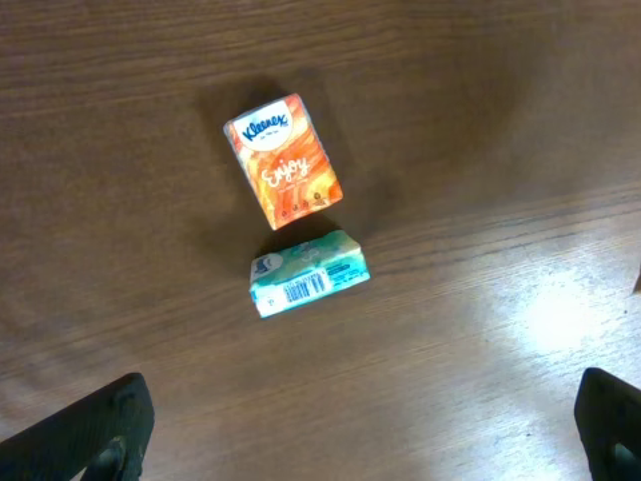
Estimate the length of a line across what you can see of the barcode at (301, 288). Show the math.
Physical size ≈ 2.5 cm
Edge pixels: (286, 294), (324, 280)
Apparent size = sqrt((324 - 286)^2 + (294 - 280)^2) = 40 px
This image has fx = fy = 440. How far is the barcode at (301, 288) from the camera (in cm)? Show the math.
Distance from the camera = focal length * physical size / apparent size = 440 * 2.5 / 40 = 27.5 cm
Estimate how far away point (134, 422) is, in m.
0.089
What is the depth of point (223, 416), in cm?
33.5
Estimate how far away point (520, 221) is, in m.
0.363
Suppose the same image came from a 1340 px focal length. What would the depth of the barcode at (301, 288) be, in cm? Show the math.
Distance from the camera = focal length * physical size / apparent size = 1340 * 2.5 / 40 = 83.8 cm
